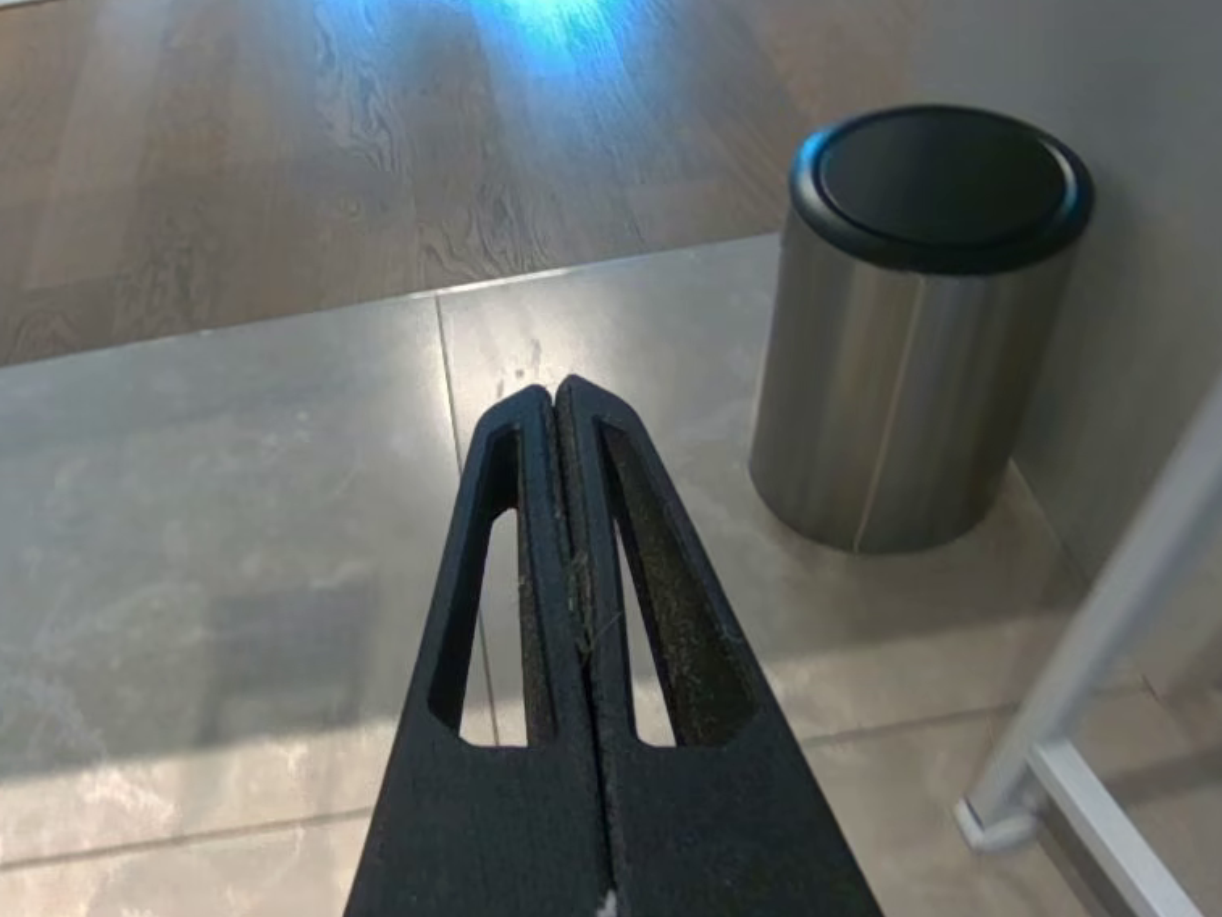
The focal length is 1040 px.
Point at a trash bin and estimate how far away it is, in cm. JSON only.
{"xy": [938, 191], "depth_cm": 71.7}
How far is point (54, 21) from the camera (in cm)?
175.6
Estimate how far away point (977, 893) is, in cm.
69.4
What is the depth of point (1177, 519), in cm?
46.0
